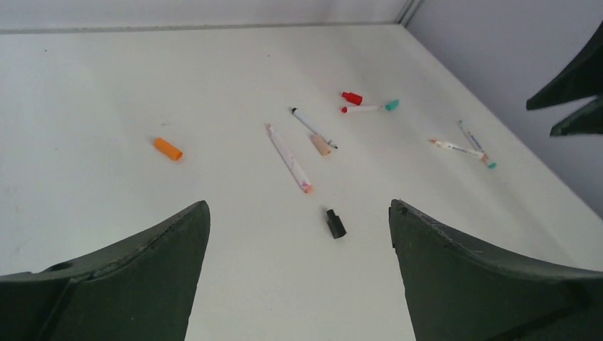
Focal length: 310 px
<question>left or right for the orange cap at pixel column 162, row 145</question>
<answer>Left</answer>
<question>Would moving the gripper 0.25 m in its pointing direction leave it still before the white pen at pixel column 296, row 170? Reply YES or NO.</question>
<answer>NO</answer>
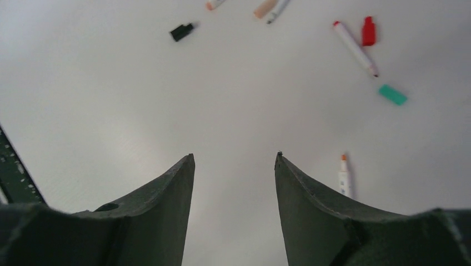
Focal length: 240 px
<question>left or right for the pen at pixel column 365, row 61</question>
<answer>Right</answer>
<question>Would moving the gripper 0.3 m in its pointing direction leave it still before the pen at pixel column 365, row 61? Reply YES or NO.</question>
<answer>NO</answer>
